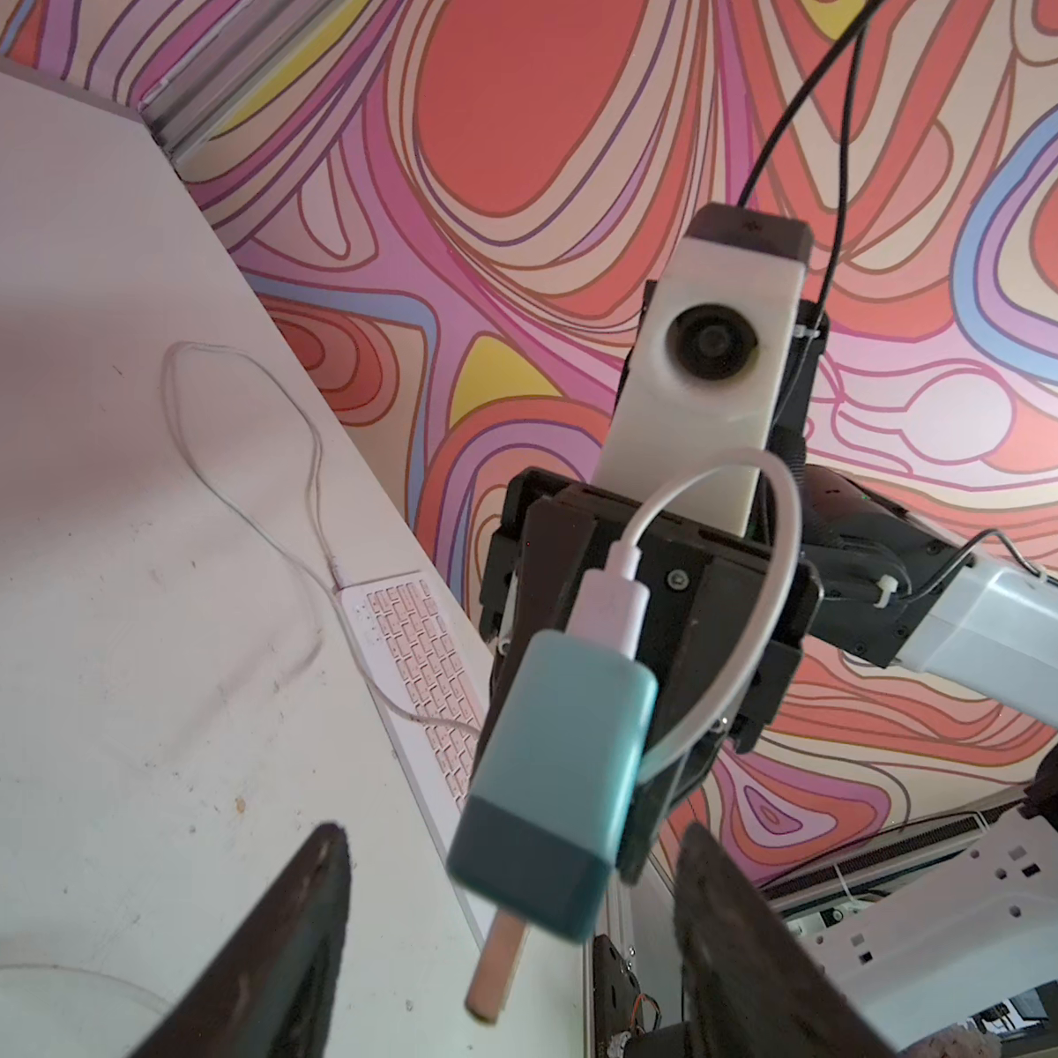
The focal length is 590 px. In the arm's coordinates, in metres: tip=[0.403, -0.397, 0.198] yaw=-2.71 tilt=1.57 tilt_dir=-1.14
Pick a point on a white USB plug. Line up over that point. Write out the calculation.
White USB plug: pixel (613, 600)
Going straight down, the gripper lands at: (456, 875)
Error right in the picture ~ 0.004 m
Error up in the picture ~ 0.050 m
Picture right, in the arm's axes = (cos(yaw), sin(yaw)) = (cos(-2.71), sin(-2.71)) = (-0.908, -0.418)
Picture up, in the arm's axes = (-sin(yaw), cos(yaw)) = (0.418, -0.908)
Move = error right * picture right + error up * picture up = 0.004 * (-0.908, -0.418) + 0.050 * (0.418, -0.908) = (0.017, -0.047) m
Goal = tip + move = (0.403, -0.397) + (0.017, -0.047) = (0.420, -0.444) m
Distance to move = sqrt(0.017**2 + (-0.047)**2) = 0.050 m
Lined up before the move (within 0.02 m)? 0.050 >= 0.02, so no
